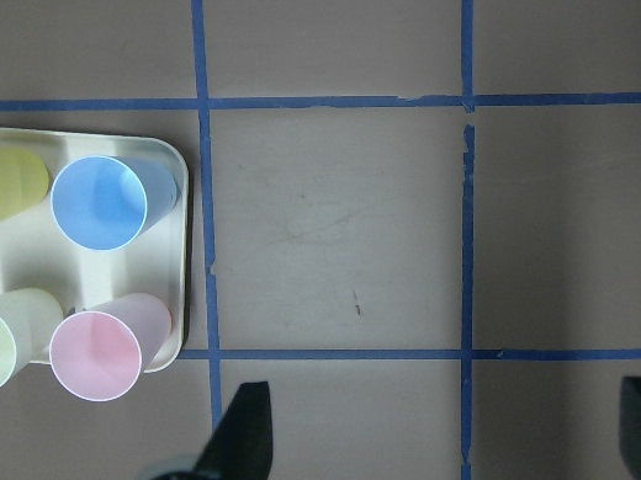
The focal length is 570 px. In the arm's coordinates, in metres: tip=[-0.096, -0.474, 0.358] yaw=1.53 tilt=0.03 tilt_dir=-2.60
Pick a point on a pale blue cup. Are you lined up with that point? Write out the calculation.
Pale blue cup: pixel (107, 200)
Going straight down, the gripper lands at: (422, 215)
Error right in the image: about -0.276 m
Error up in the image: about 0.024 m
Image right, in the arm's axes = (cos(yaw), sin(yaw)) = (cos(1.53), sin(1.53)) = (0.041, 0.999)
Image up, in the arm's axes = (-sin(yaw), cos(yaw)) = (-0.999, 0.041)
Move = error right * image right + error up * image up = -0.276 * (0.041, 0.999) + 0.024 * (-0.999, 0.041) = (-0.035, -0.275) m
New position = tip + move = (-0.096, -0.474) + (-0.035, -0.275) = (-0.131, -0.749) m
Length of the move = sqrt((-0.035)^2 + (-0.275)^2) = 0.277 m
Lined up (within 0.02 m)? 0.277 >= 0.02, so no
